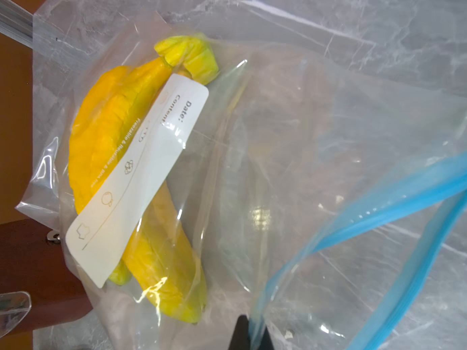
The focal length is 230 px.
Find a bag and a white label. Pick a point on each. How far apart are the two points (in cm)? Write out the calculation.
Bag: pixel (323, 153), depth: about 16.8 cm
White label: pixel (100, 231), depth: about 16.5 cm
Gap across the image: about 17.2 cm
Depth gap = 16.8 - 16.5 = 0.3 cm
Total distance = sqrt(gap across the image^2 + depth gap^2) = sqrt(17.2^2 + 0.3^2) = 17.2 cm
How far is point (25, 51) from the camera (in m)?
0.427
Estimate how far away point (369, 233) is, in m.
0.152
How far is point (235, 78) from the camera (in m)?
0.207
